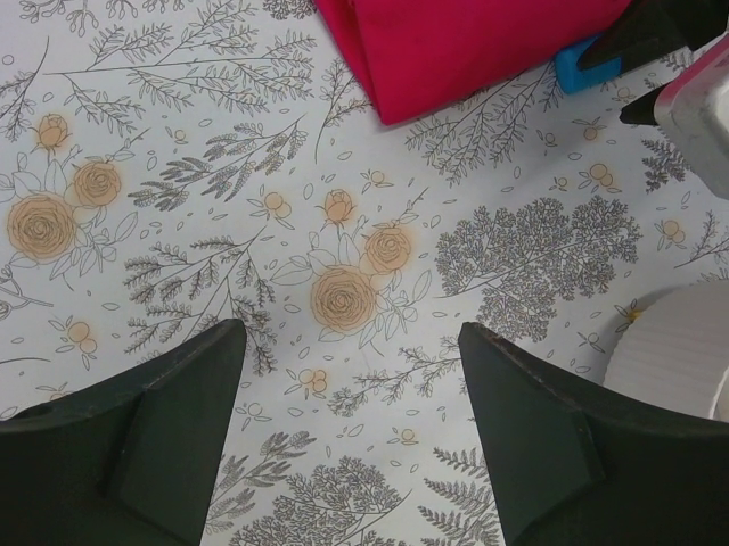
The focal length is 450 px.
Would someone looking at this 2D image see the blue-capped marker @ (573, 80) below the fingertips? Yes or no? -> No.
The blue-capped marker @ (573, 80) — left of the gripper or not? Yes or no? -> no
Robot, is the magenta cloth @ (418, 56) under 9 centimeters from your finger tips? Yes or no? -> no
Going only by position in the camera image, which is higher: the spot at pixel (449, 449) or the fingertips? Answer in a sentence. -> The fingertips are higher in the camera image.
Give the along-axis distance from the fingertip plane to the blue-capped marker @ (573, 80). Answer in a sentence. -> To be level with the blue-capped marker @ (573, 80), the gripper must still advance 17.9 centimeters.
